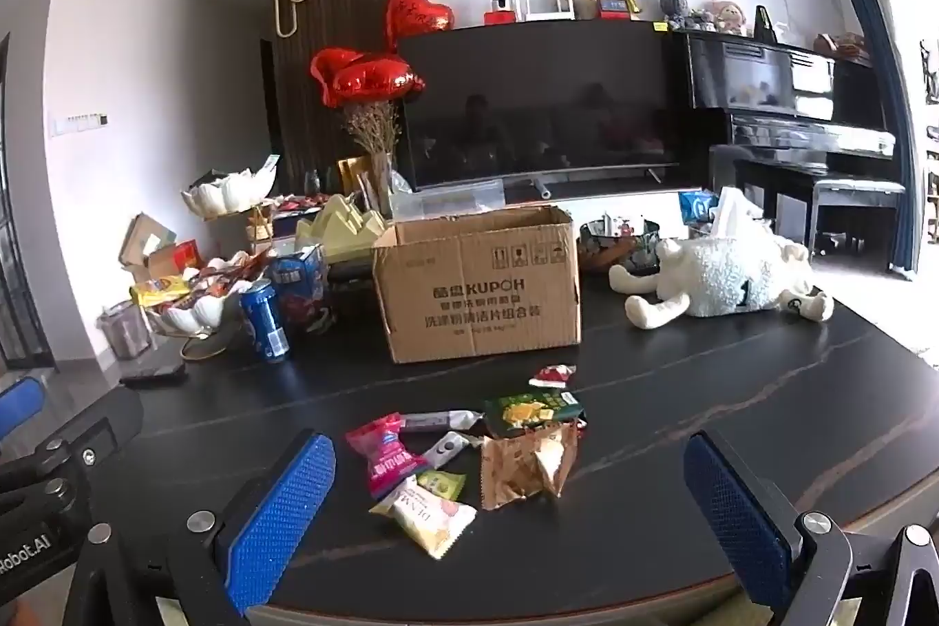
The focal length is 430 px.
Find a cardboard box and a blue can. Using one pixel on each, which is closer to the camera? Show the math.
Cardboard box: at (489, 282), depth: about 47.1 cm
Blue can: at (260, 306), depth: about 52.2 cm
Depths: 47.1 < 52.2
Closer to the camera: cardboard box
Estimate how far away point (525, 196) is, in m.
1.676
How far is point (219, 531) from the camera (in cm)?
6.2
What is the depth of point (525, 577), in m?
0.243
